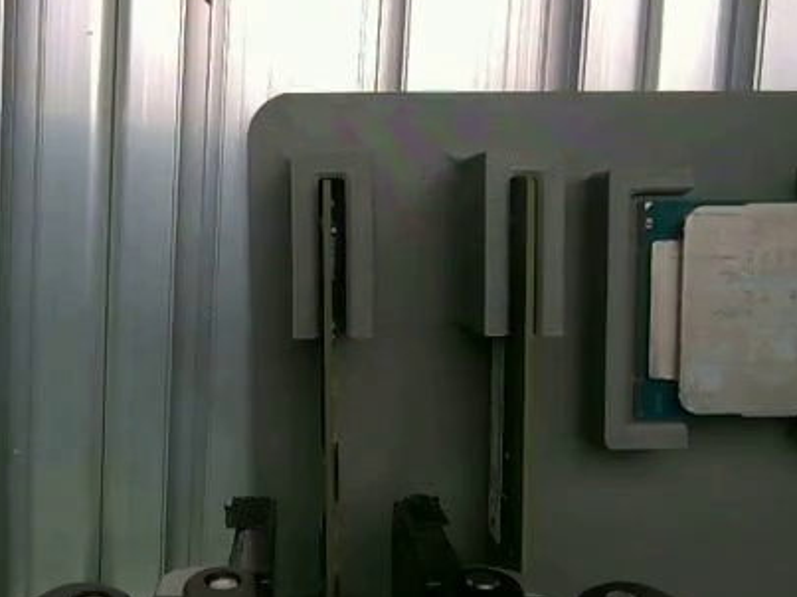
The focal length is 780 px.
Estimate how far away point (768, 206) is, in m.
0.15
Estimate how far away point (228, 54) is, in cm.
17.2
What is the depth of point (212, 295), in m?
0.18
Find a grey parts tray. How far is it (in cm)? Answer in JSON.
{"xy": [788, 532], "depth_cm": 17.3}
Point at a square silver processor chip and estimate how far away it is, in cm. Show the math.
Pixel: (770, 269)
Edge pixels: (774, 204), (774, 416)
Size in pixels = 416 - 204 = 212 px
Actual size ≈ 4.3 cm
Depth = focal length * actual size / size in pixels = 780 * 4.3 / 212 = 15.8 cm
